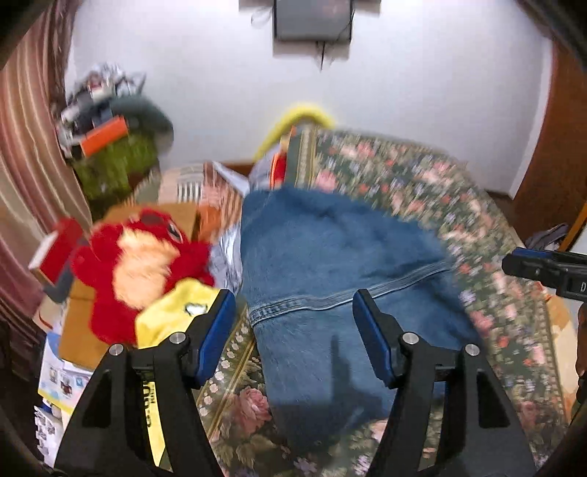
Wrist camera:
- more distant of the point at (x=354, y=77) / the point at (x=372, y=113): The point at (x=372, y=113).
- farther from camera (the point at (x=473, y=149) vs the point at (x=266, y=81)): The point at (x=473, y=149).
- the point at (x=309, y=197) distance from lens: 25.9 cm.
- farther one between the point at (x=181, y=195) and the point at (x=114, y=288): The point at (x=181, y=195).
